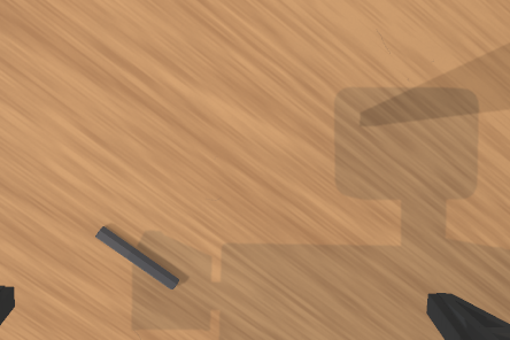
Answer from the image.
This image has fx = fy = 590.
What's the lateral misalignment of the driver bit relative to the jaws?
Left 3.6 cm
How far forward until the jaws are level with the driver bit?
9.6 cm
